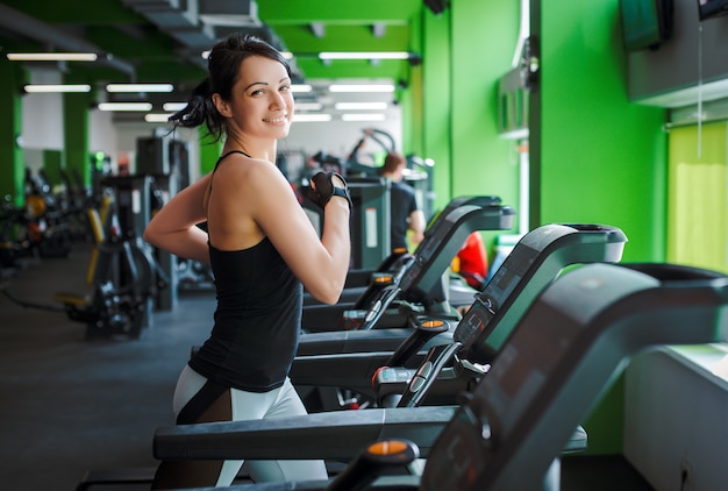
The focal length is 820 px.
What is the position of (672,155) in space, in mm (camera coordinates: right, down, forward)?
(1436, -419, 3814)

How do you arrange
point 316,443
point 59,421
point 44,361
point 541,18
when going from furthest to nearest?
point 44,361, point 59,421, point 541,18, point 316,443

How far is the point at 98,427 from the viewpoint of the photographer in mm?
4586

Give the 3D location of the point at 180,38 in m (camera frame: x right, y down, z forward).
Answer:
(-2.41, -2.71, 10.78)

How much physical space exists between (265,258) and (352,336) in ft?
4.09

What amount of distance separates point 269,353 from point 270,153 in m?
0.49

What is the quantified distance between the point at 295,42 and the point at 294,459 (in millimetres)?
12222

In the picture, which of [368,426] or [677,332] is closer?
[677,332]

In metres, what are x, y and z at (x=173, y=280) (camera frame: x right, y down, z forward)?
(-2.02, 0.38, 8.72)

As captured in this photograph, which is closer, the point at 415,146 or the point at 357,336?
the point at 357,336

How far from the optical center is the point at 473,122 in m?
7.79

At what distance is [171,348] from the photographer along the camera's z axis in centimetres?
671

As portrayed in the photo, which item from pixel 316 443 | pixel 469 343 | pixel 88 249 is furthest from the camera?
pixel 88 249

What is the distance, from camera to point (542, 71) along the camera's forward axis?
12.6 feet

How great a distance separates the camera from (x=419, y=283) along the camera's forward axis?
317cm

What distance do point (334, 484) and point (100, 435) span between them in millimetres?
3495

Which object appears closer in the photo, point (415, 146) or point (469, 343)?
point (469, 343)

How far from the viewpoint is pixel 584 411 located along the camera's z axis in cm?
101

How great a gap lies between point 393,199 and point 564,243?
165 inches

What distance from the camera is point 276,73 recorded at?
6.49 feet

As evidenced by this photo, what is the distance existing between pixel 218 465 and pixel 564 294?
104 cm

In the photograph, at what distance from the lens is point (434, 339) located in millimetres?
2873

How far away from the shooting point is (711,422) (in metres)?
2.94
